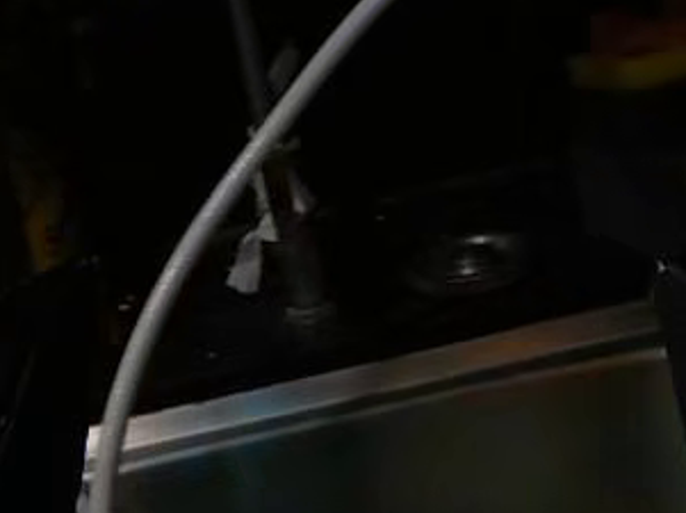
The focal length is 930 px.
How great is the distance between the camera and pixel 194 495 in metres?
0.489

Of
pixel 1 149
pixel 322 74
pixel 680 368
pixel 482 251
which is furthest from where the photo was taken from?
pixel 482 251

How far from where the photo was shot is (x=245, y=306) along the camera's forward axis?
0.573 meters

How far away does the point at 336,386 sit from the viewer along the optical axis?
1.640ft

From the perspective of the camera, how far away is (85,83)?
55.3cm

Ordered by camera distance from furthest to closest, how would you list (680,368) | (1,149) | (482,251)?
(482,251) > (1,149) > (680,368)

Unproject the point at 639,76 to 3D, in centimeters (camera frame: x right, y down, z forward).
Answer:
(15.6, -9.5, 48.5)

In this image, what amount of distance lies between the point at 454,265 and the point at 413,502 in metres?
0.136

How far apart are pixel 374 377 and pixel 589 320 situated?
0.117 m

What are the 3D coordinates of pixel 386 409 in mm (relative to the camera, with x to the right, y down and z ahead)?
(22, 77, 487)

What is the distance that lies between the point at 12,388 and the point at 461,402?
1.392 ft

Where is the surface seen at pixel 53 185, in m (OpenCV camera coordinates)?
(-0.161, -0.039, 0.508)

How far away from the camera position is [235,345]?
542 millimetres

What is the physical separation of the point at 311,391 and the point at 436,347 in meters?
0.071

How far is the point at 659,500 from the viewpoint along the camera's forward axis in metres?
0.494

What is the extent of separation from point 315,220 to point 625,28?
20.1 cm

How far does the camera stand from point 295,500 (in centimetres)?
49.2

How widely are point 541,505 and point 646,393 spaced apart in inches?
3.13

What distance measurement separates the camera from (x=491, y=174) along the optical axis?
0.582 metres

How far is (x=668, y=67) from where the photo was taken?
0.484m

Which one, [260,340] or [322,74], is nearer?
[322,74]

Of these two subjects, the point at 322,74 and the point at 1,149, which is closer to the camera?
the point at 322,74
